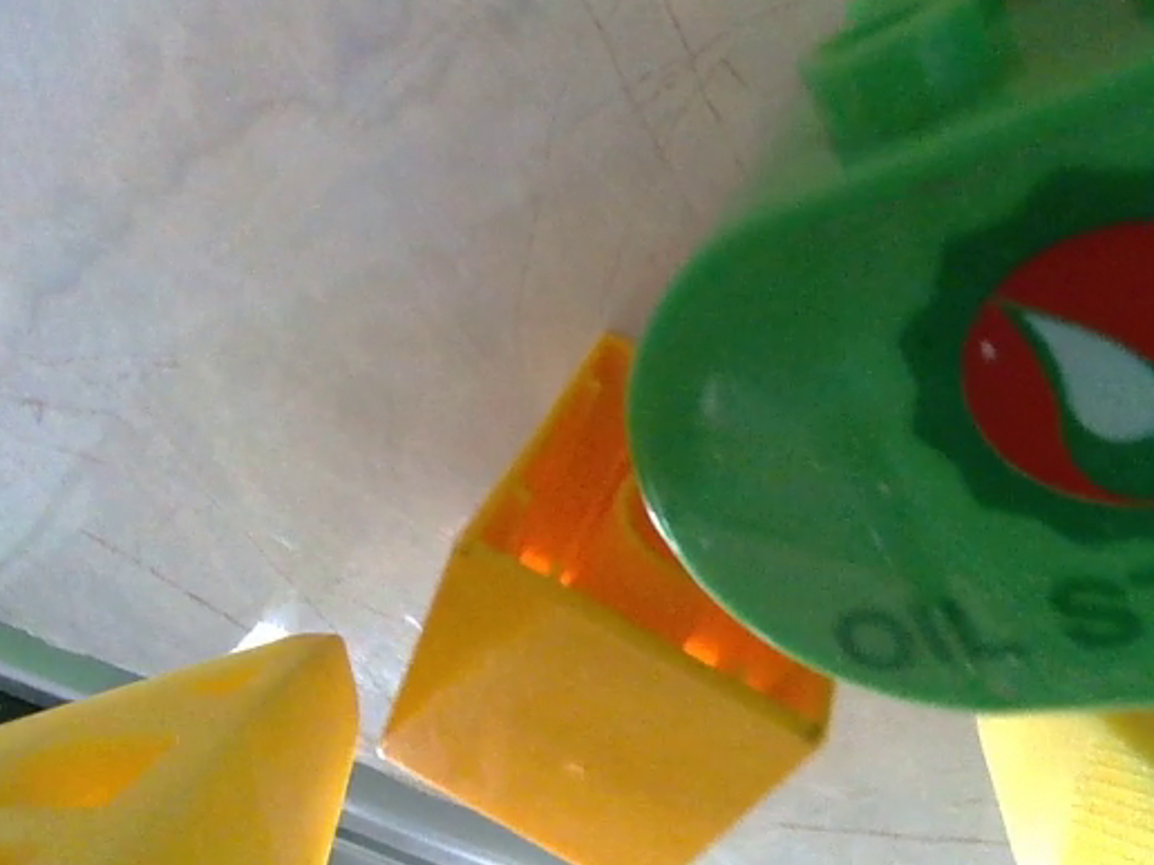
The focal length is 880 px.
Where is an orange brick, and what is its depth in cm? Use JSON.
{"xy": [593, 723], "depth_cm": 7.9}
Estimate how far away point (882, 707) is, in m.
0.108
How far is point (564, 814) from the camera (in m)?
0.085
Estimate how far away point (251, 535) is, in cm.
13.4
